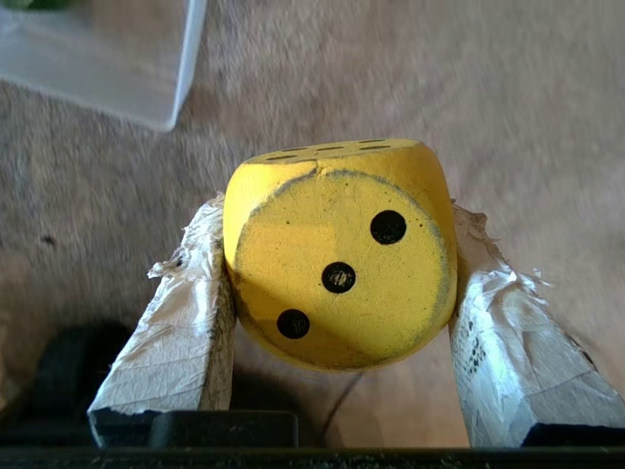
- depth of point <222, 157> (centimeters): 44.5
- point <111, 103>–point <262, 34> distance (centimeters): 16.8
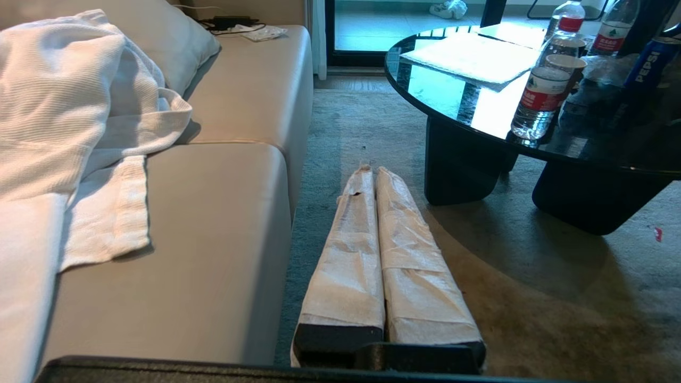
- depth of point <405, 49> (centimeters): 108.6
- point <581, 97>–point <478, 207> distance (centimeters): 46.5
